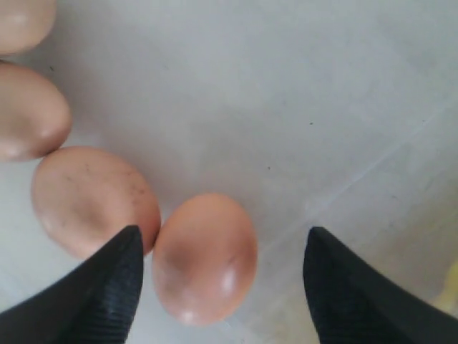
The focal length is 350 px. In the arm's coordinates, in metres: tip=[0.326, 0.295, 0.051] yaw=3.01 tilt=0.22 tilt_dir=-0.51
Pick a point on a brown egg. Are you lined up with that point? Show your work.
Brown egg: at (205, 249)
Spot straight below the gripper: (232, 234)
Gap right in the image ~ -0.009 m
Gap up in the image ~ -0.004 m
Image right, in the arm's axes = (cos(yaw), sin(yaw)) = (cos(3.01), sin(3.01)) = (-0.991, 0.131)
Image up, in the arm's axes = (-sin(yaw), cos(yaw)) = (-0.131, -0.991)
Move = gap right * image right + gap up * image up = -0.009 * (-0.991, 0.131) + (-0.004) * (-0.131, -0.991) = (0.009, 0.003) m
New position = tip + move = (0.326, 0.295) + (0.009, 0.003) = (0.335, 0.298) m
Distance to move = sqrt(0.009**2 + 0.003**2) = 0.009 m
Lined up (within 0.02 m)? 0.009 < 0.02, so yes
